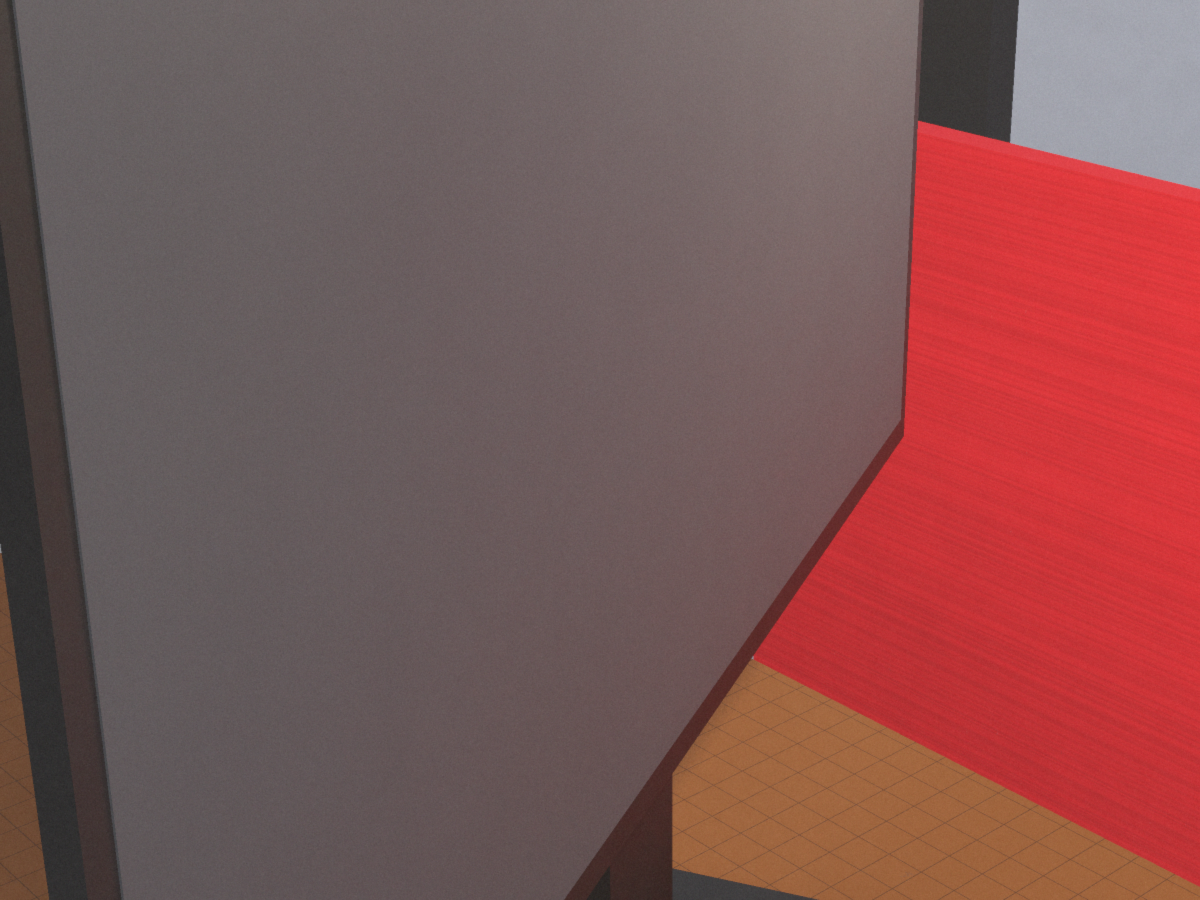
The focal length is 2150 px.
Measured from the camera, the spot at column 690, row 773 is 89 centimeters away.
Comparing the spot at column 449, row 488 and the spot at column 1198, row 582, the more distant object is the spot at column 1198, row 582.
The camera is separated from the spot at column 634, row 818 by 63 centimeters.
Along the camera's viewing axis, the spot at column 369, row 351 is 43 centimeters out.
